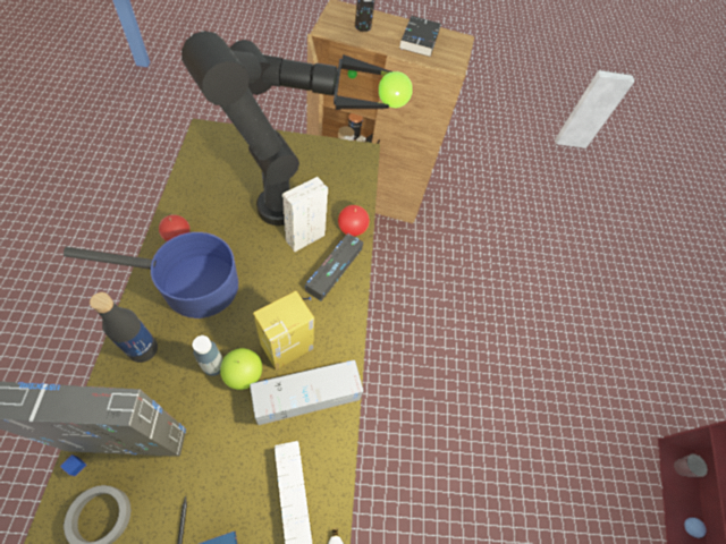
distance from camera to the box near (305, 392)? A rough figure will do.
~34in

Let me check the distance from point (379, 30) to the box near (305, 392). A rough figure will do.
~56in

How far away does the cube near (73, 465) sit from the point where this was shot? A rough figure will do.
~31in

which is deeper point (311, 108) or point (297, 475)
point (311, 108)

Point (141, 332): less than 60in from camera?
yes

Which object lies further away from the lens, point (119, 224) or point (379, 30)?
point (119, 224)

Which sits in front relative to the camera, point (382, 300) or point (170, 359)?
point (170, 359)

